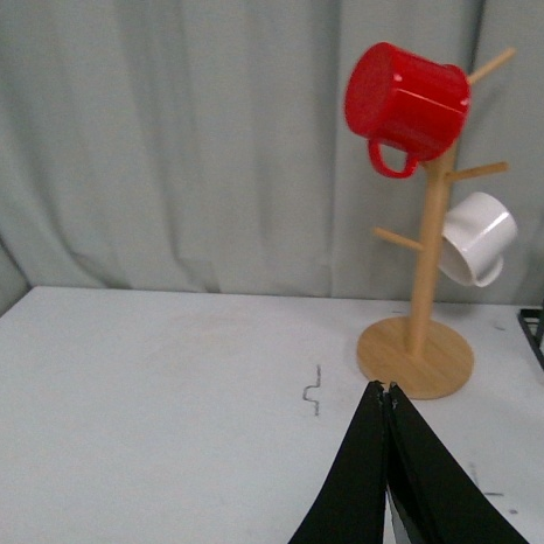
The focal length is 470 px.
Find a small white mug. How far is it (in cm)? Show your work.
Location: (480, 228)
Opposite edges: (456, 282), (493, 197)
Size in the image = sqrt((493 - 456)^2 + (282 - 197)^2) = 93 px
True size ≈ 9.0 cm
Distance from the camera = focal length * true size / size in the image = 470 * 9.0 / 93 = 45.5 cm
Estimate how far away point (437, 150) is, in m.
0.353
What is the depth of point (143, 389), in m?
0.474
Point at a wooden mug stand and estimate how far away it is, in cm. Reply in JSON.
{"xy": [413, 350], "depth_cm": 49.5}
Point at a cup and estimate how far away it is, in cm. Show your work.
Location: (405, 99)
Opposite edges: (382, 173), (422, 57)
Size in the image = sqrt((422 - 382)^2 + (173 - 57)^2) = 123 px
True size ≈ 8.4 cm
Distance from the camera = focal length * true size / size in the image = 470 * 8.4 / 123 = 32.1 cm
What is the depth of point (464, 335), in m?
0.552
